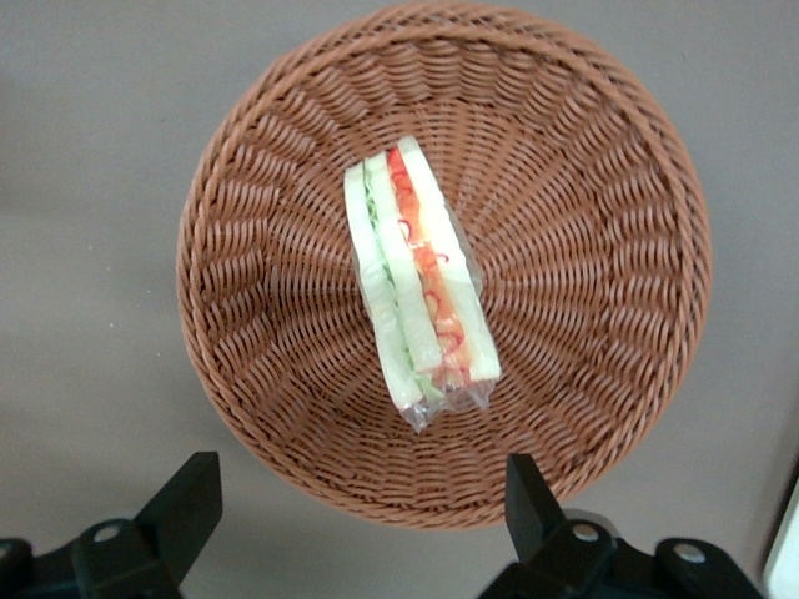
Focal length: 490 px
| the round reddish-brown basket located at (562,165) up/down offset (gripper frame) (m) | up: 0.114 |
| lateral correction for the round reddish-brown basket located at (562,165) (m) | right: 0.109 |
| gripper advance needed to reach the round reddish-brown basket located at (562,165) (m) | 0.148 |
